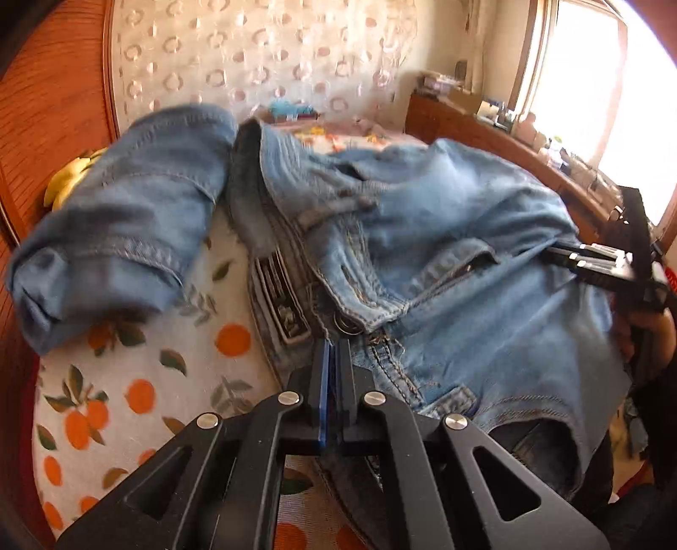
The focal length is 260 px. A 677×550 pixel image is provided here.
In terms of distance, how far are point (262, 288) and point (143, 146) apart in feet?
0.64

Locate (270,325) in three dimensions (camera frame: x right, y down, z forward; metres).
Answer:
(-0.033, 0.022, 0.134)

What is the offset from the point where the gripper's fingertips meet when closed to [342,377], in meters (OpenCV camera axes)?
(0.004, -0.003, -0.044)

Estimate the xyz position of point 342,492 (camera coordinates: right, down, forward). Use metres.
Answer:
(0.005, 0.091, 0.087)

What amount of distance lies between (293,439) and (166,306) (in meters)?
0.09

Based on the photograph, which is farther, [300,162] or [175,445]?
[300,162]

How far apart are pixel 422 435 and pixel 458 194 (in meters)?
0.20

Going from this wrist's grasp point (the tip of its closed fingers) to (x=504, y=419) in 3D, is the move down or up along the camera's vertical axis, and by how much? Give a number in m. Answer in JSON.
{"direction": "down", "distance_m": 0.035}

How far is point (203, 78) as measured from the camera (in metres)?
1.15

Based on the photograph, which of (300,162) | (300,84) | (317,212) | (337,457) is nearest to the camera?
(337,457)

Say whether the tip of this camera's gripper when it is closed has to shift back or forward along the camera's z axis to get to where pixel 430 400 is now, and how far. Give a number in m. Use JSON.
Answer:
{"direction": "back", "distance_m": 0.021}

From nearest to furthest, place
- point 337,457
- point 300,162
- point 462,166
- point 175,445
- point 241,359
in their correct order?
1. point 175,445
2. point 337,457
3. point 241,359
4. point 300,162
5. point 462,166

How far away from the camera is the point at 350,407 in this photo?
73mm

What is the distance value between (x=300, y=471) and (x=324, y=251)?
11.3cm

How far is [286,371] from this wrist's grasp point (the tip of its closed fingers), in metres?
0.03

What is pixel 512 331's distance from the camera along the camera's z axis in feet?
0.45

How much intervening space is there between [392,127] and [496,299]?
209.3 cm

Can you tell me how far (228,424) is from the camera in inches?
2.61

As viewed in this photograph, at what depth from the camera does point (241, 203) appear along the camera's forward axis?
182 millimetres

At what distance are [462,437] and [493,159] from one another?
0.42 m

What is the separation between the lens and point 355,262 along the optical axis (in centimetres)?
14.6

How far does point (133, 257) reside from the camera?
0.10 meters

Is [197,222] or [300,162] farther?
[300,162]

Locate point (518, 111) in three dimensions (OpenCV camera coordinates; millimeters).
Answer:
(1262, -1166, 1128)

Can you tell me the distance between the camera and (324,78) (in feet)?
4.60

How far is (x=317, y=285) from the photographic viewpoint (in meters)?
0.14
